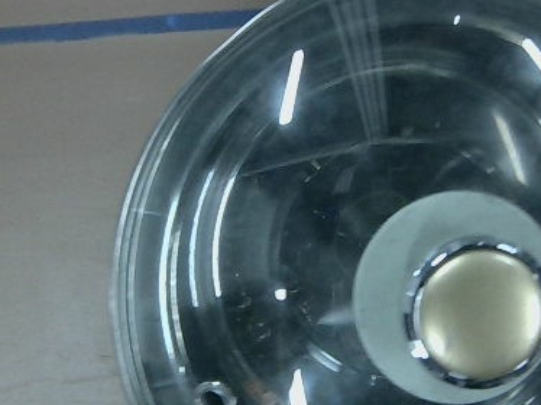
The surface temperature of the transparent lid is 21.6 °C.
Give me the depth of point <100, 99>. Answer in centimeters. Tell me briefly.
Close to 38.1 centimetres.
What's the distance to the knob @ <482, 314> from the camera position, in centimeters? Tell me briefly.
Somewhere near 18.8 centimetres.
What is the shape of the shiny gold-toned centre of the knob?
Round
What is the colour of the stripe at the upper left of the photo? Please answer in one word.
Blue
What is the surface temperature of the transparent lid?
The surface temperature of the transparent lid is 21.6 °C.
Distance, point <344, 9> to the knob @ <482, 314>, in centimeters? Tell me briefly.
Around 13.3 centimetres.
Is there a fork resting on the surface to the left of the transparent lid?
No, there is no fork on that surface.
